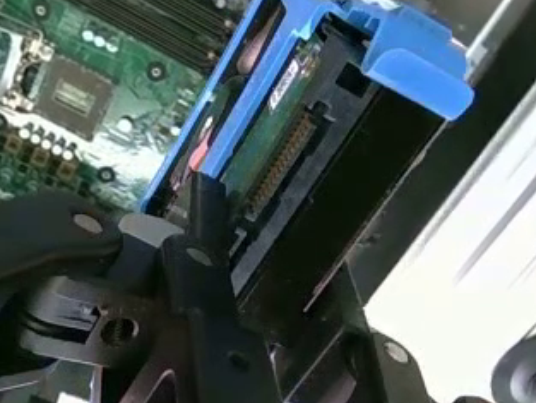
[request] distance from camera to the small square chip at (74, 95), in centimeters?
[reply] 41.3 cm.
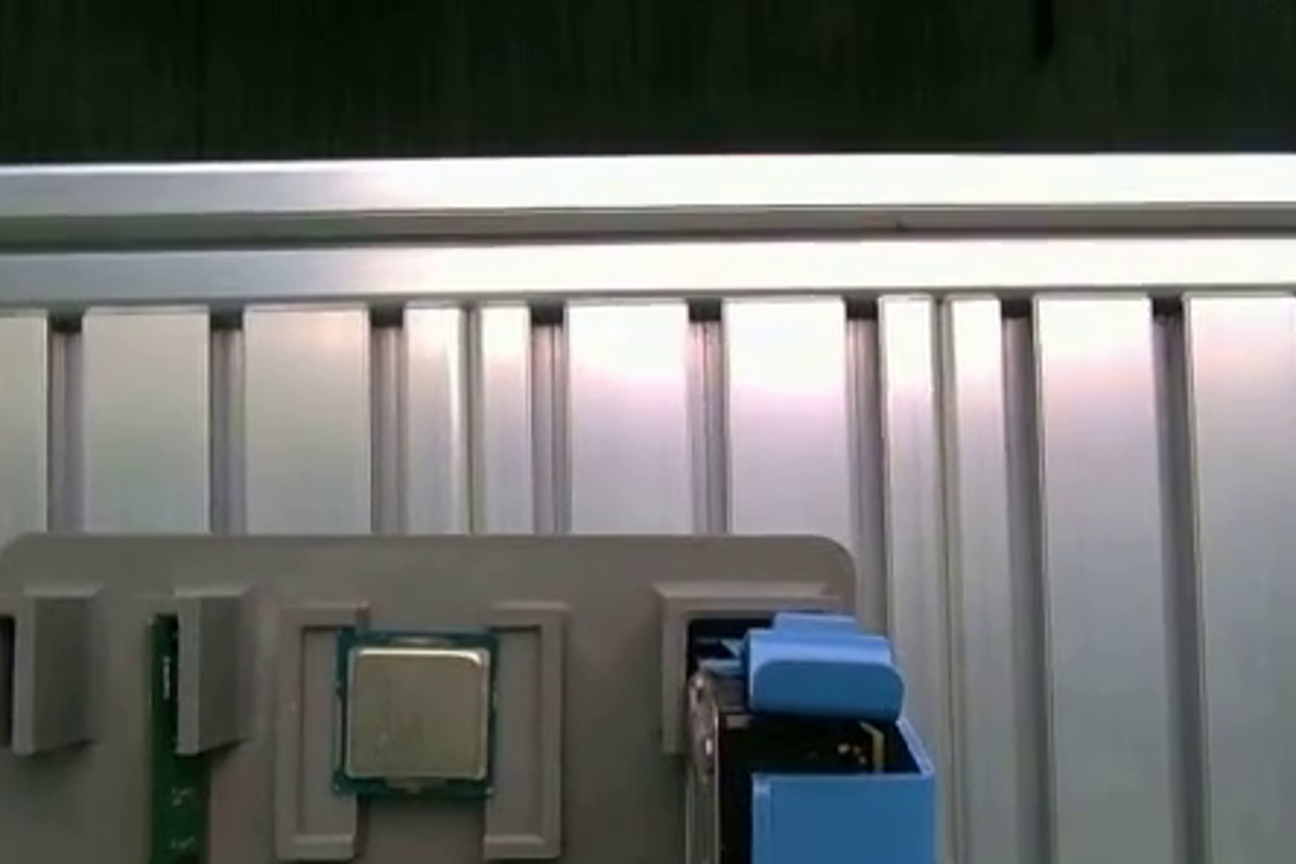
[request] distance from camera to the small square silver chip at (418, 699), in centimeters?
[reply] 26.3 cm.
